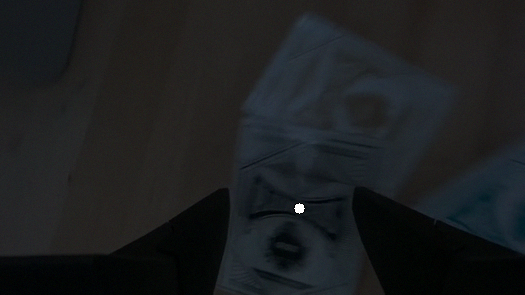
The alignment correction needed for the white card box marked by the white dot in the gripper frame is 0.006 m to the right and 0.012 m down.
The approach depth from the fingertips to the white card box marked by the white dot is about 0.010 m.
